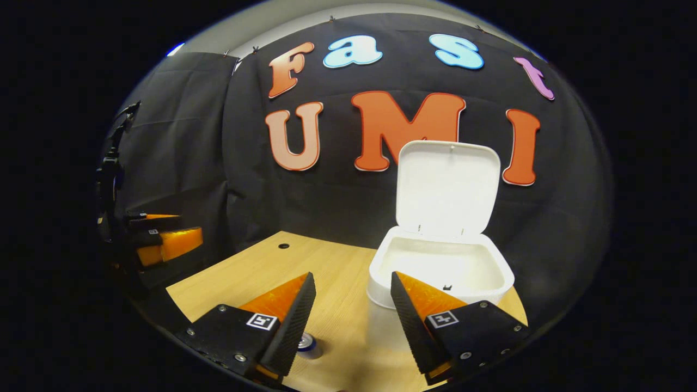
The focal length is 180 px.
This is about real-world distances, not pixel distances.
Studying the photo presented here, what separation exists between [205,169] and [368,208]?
2.385 ft

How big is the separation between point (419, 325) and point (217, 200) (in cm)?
84.6

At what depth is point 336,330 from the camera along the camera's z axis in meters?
0.315

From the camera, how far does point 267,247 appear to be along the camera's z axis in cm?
69.6

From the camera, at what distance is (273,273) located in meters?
0.533

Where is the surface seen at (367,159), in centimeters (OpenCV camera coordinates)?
(5.4, -14.8, 52.5)

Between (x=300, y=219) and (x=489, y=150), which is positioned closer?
(x=489, y=150)

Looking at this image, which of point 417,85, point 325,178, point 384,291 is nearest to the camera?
point 384,291

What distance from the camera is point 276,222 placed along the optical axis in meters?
0.817

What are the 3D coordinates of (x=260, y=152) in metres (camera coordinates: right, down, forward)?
(-0.390, -0.242, 0.656)

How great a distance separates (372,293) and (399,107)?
0.503 m

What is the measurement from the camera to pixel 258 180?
708 mm

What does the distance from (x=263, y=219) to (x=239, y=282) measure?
1.336 feet

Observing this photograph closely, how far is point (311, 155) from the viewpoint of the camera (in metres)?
0.595

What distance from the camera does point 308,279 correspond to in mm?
132

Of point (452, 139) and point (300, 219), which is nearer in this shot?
point (452, 139)

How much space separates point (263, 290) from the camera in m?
0.428

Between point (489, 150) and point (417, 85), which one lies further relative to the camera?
point (417, 85)

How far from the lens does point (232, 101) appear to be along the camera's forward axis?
51.3cm

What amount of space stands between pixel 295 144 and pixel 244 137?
0.830 feet

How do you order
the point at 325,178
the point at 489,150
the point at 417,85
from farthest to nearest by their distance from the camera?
the point at 325,178
the point at 417,85
the point at 489,150

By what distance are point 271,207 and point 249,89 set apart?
0.658 m

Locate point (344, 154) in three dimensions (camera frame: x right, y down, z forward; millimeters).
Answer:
(-16, -173, 549)
